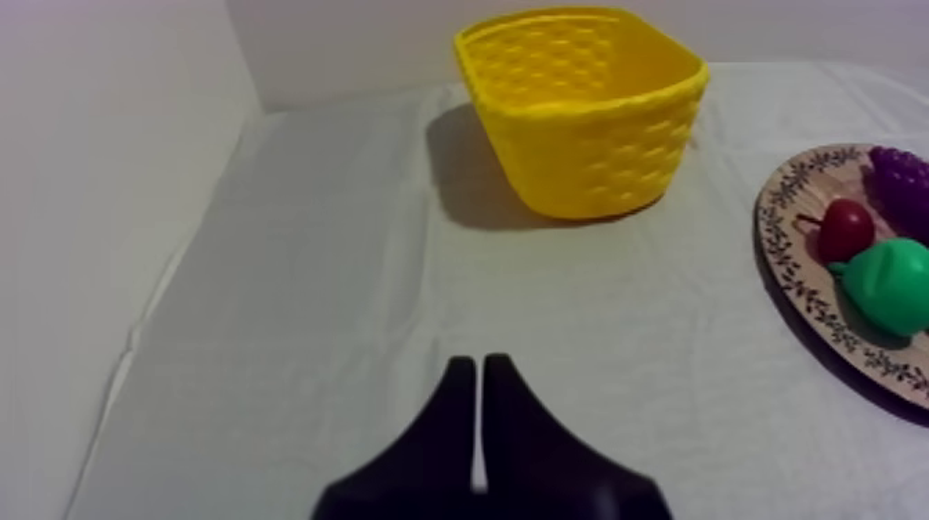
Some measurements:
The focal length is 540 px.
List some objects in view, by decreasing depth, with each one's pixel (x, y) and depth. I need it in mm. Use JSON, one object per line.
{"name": "brown patterned plate", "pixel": [808, 183], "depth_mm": 411}
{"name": "purple toy grapes", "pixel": [900, 177], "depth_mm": 347}
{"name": "yellow plastic basket", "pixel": [586, 112], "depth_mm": 343}
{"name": "red toy cherry", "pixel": [846, 230], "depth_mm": 323}
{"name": "green toy pepper", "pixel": [888, 281], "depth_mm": 266}

